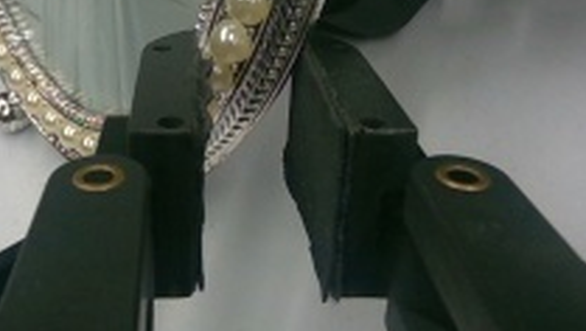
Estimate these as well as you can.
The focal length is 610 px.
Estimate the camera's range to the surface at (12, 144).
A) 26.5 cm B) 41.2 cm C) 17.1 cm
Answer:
C
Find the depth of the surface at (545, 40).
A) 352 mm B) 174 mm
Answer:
B
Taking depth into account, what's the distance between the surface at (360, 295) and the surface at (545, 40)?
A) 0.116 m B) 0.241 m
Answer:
A
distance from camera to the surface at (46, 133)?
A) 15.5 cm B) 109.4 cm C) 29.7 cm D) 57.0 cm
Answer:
A
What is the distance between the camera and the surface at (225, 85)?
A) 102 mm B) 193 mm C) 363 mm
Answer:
A
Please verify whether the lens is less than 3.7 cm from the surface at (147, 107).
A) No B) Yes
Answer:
A
